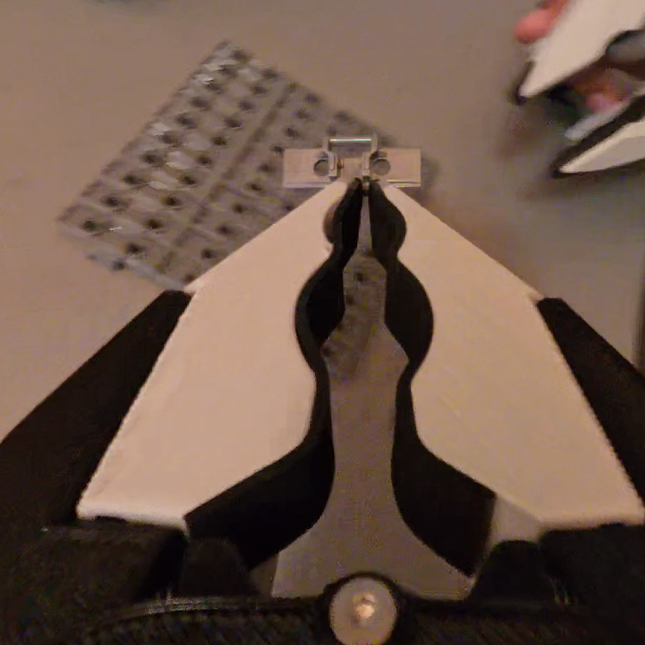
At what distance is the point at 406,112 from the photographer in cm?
28.8

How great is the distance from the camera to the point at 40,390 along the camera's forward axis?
0.625ft

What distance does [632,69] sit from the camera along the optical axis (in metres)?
0.24

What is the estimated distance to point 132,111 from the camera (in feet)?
0.78

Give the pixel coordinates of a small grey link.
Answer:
[351, 164]

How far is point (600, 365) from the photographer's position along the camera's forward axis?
0.266 feet

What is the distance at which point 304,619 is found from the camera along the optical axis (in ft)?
0.18
